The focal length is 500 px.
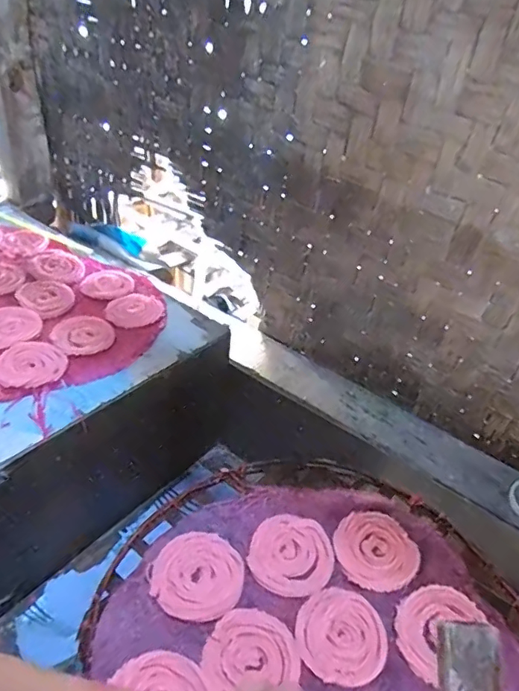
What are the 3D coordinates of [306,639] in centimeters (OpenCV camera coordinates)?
(3.9, 24.9, 42.5)

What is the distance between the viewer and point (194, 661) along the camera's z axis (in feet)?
1.317

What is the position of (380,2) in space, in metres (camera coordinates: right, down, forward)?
(0.144, -0.409, 0.598)

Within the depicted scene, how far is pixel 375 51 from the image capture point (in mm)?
622

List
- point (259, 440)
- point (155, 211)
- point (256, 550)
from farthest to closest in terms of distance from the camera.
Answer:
point (155, 211) > point (259, 440) > point (256, 550)

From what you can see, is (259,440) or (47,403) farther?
(259,440)

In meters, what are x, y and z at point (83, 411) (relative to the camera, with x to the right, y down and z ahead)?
(-0.200, 0.075, 0.569)

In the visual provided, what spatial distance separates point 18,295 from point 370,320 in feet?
1.767

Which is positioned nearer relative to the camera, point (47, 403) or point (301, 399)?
point (47, 403)

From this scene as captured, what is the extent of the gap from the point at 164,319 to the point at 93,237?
1.920 feet

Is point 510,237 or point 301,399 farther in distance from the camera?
point 301,399

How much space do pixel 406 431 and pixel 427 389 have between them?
7.8 centimetres

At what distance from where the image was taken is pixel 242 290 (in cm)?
109.5

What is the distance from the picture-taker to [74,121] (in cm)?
109.7

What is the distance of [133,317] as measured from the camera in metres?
0.726

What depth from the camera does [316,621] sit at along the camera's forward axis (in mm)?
438

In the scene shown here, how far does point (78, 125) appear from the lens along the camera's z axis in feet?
3.594

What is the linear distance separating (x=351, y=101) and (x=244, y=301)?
1.671ft

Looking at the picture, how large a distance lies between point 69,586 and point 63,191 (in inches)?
36.79

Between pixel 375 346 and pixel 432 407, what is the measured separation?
13.6 centimetres

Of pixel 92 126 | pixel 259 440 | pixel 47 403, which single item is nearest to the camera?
pixel 47 403

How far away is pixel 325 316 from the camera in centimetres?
88.9

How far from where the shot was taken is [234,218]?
0.929m
